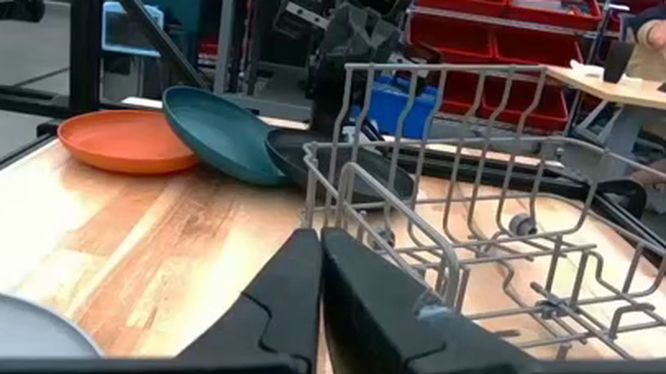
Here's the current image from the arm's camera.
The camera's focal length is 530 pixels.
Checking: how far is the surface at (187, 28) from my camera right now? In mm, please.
2453 mm
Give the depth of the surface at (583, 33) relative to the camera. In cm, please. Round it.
357 cm
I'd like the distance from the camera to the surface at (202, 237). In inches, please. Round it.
19 in
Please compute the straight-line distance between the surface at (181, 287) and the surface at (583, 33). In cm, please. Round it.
375 cm
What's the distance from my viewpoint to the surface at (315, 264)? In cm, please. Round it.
9 cm
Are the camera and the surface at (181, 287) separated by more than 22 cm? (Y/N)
Y
